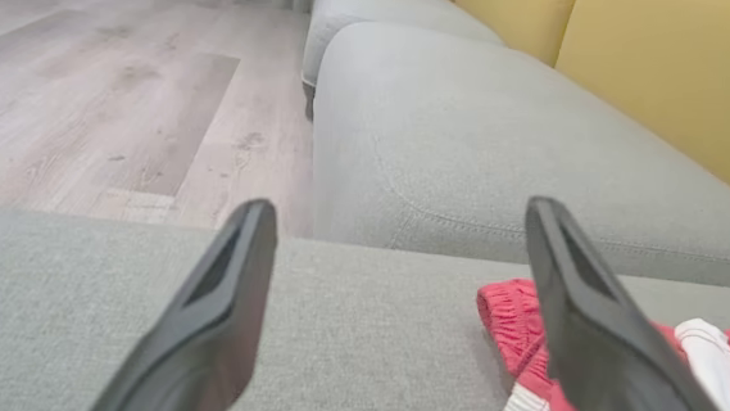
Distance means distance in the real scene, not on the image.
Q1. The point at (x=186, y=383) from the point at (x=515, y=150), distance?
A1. 71 centimeters

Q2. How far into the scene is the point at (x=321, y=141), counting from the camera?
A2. 111 centimeters

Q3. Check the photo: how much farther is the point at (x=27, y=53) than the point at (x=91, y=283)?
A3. 154 centimeters

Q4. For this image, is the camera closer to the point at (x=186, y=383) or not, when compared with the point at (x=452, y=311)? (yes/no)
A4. yes

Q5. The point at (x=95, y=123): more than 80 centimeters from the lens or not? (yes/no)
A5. yes

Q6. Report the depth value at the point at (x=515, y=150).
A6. 75 centimeters

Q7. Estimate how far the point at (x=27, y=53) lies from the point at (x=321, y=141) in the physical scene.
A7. 125 centimeters

